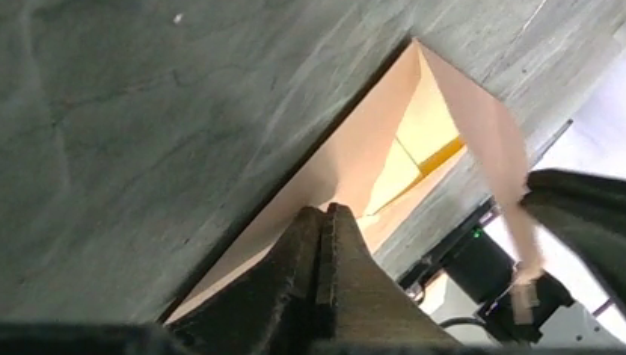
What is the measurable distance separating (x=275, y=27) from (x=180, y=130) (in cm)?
1.7

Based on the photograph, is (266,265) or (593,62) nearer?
(266,265)

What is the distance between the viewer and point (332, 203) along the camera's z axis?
0.144 meters

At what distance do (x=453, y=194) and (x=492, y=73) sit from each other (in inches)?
8.69

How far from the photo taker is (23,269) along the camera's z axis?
76mm

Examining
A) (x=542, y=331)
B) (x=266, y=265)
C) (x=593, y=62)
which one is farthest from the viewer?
(x=542, y=331)

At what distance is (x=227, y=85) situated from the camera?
0.257ft

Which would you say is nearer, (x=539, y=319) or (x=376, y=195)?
(x=376, y=195)

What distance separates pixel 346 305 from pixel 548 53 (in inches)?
7.67

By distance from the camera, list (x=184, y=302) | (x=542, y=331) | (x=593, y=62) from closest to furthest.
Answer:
(x=184, y=302), (x=593, y=62), (x=542, y=331)

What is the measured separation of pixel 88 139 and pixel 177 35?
0.045 feet

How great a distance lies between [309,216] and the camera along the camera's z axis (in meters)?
0.132

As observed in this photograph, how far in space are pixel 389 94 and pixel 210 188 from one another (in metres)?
0.045

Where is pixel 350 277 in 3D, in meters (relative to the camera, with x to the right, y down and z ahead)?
(0.006, 0.015, 0.099)

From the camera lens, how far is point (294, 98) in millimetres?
96

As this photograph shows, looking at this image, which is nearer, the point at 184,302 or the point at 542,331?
the point at 184,302

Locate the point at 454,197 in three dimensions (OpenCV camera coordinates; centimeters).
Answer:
(9.5, 1.3, 43.1)

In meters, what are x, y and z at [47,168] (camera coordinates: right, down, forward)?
(-0.026, -0.001, 0.064)

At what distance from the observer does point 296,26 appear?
0.079 m

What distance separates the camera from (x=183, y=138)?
0.080 meters

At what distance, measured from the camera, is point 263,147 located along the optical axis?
10.2cm

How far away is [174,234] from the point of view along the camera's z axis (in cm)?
10.3
